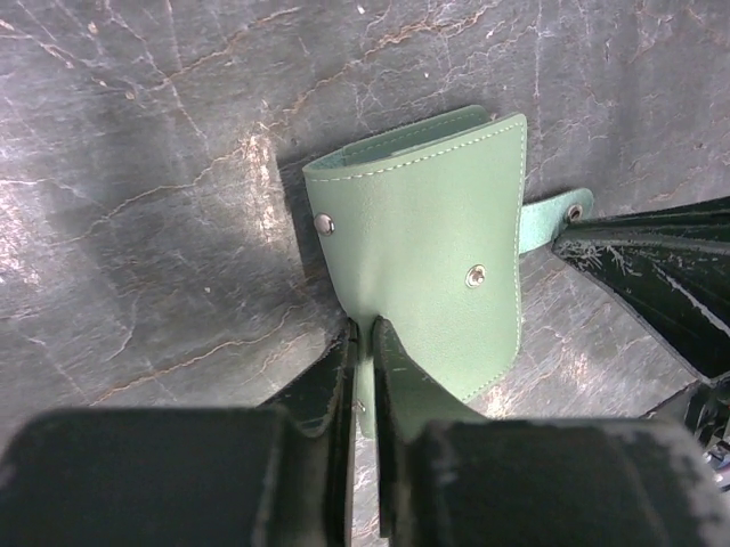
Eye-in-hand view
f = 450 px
(1) Based on this photo, what's the distance between point <354, 237> and point <668, 256>? I need it in cm. Digits only.
Solution: 12.2
(2) Range to point <354, 237>? I need it in cm. Digits only.
Solution: 13.2
(3) Compute the norm of the vector from point <664, 137> to point <549, 62>. I need it in cm. Digits only.
Solution: 9.7
(4) Between point <381, 184> and point <668, 256>, which is at greater depth?
Solution: point <668, 256>
